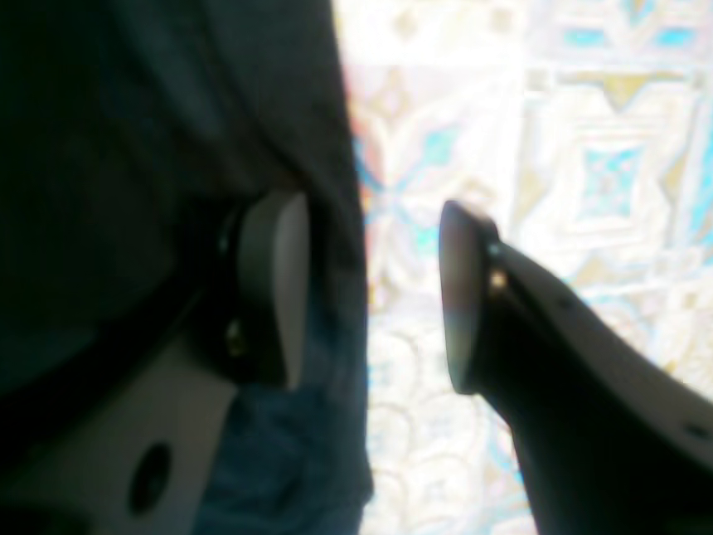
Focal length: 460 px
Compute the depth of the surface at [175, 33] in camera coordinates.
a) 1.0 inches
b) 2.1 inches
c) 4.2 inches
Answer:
c
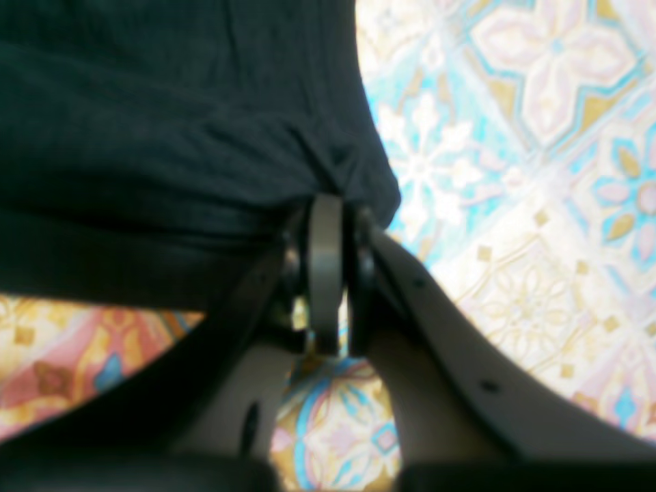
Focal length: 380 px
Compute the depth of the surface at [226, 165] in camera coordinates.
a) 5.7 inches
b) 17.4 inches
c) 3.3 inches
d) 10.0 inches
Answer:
a
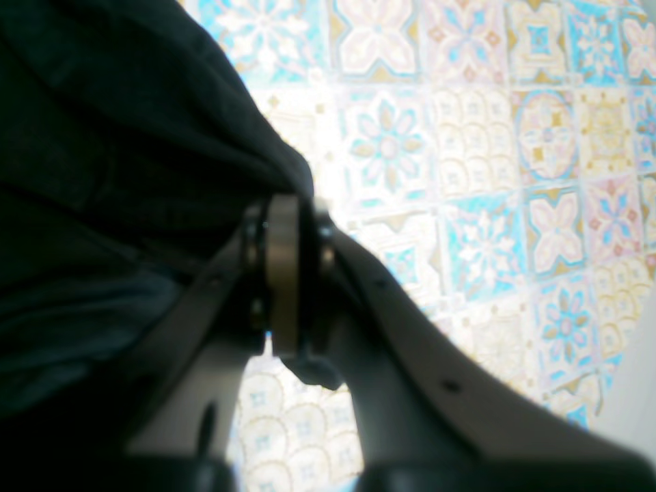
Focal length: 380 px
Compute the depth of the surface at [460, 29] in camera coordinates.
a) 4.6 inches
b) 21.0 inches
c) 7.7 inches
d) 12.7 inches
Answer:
d
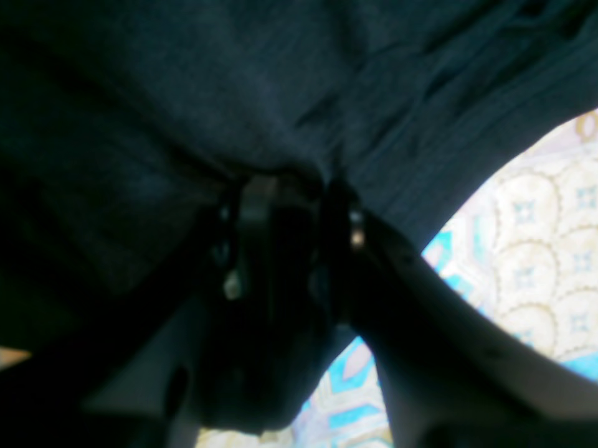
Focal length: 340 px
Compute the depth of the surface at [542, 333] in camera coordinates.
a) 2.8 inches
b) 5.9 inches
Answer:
b
